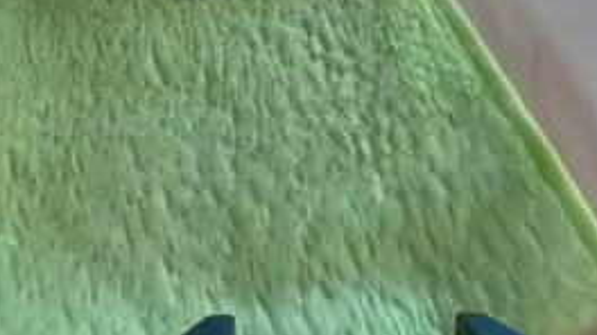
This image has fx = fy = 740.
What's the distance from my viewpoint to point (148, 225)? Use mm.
Point (148, 225) sits about 165 mm away.

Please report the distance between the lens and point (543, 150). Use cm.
That's 17.1 cm.

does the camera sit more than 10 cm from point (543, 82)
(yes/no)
Yes

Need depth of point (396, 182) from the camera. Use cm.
Close to 17.0 cm.

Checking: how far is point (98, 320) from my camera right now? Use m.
It's about 0.152 m away.

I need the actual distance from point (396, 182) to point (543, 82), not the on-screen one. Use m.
Close to 0.048 m.

